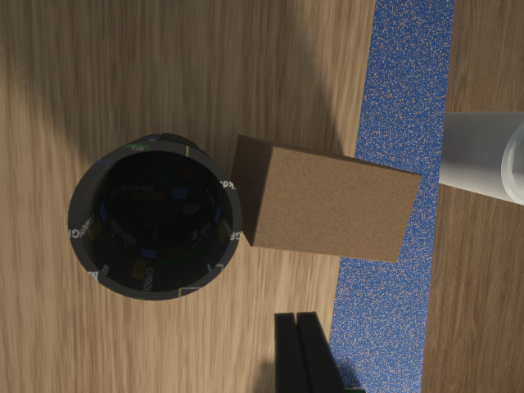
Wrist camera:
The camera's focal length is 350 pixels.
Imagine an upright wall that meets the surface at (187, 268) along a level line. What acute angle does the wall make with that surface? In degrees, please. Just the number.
1
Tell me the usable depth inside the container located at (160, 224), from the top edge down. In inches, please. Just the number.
4.1
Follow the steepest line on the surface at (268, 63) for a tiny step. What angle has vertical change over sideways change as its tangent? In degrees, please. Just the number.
0
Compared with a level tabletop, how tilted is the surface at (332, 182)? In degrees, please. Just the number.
0
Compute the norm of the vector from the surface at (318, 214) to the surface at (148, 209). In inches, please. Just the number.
5.4
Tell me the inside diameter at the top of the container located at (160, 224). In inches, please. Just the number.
2.8
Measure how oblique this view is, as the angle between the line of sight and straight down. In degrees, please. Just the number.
19
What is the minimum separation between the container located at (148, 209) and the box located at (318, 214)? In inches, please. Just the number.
0.4
